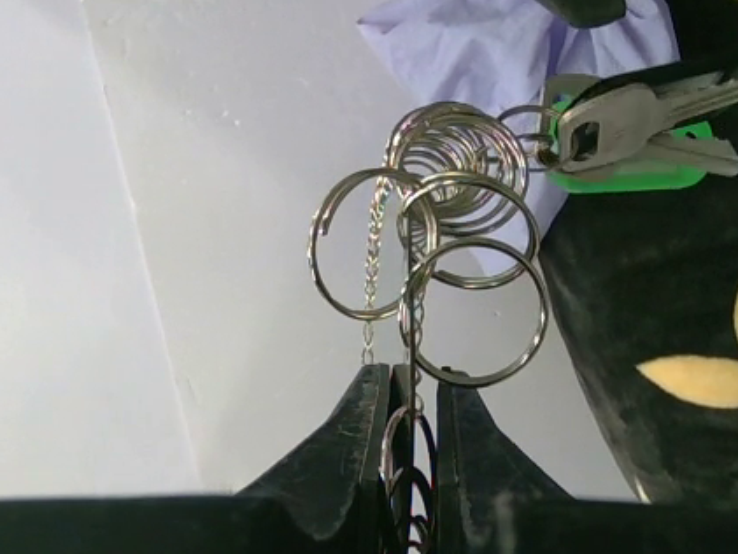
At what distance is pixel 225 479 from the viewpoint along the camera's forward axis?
0.744 metres

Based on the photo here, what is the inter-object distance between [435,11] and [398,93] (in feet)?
1.081

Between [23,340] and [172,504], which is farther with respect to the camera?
[23,340]

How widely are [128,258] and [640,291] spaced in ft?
1.721

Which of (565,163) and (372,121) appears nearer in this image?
(565,163)

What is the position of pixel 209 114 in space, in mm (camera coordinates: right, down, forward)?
(-165, -168, 734)

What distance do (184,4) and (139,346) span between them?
0.358 metres

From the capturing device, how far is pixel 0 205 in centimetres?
73.8

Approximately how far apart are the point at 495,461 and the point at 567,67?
0.339 meters

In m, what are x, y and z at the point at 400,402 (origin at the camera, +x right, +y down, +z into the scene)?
(0.006, 0.023, 0.126)

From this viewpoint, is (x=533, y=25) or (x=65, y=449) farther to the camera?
(x=65, y=449)

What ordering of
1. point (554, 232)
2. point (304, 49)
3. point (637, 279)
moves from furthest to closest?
point (304, 49)
point (554, 232)
point (637, 279)

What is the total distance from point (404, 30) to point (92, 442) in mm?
557

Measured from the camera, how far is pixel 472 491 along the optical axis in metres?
0.079

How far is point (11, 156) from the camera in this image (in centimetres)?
73.7

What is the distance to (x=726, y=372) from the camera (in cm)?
41.5

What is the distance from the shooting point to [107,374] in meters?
0.742

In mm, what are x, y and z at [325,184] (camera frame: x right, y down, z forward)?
(-45, -97, 735)

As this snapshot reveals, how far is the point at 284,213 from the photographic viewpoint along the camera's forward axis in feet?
2.416

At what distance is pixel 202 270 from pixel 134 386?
0.469ft

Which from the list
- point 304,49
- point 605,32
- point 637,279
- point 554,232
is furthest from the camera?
point 304,49

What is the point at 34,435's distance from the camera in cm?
74.3

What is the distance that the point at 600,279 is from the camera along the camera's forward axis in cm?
46.3
